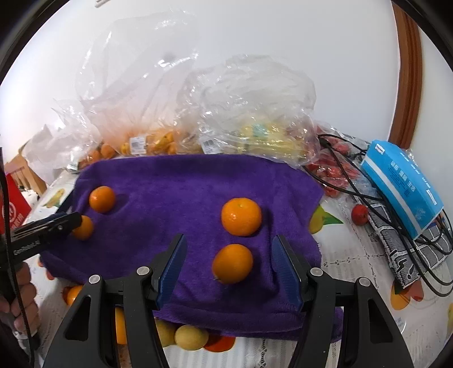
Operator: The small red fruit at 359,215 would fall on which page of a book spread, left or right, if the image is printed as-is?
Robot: Right.
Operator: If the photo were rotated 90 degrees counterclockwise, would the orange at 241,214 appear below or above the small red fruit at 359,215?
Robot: Below.
